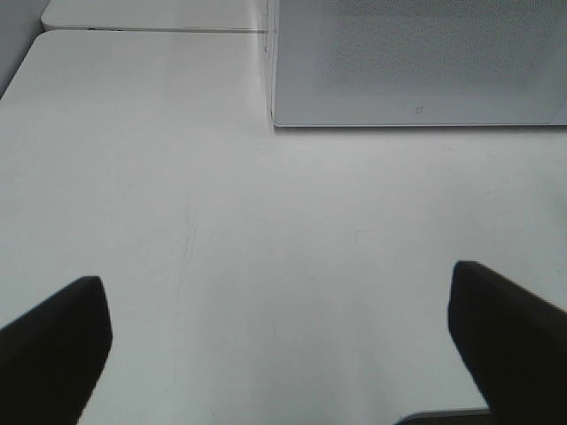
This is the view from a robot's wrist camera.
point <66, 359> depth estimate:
3.9 in.
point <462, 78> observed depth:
19.8 in.
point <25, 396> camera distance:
3.3 in.
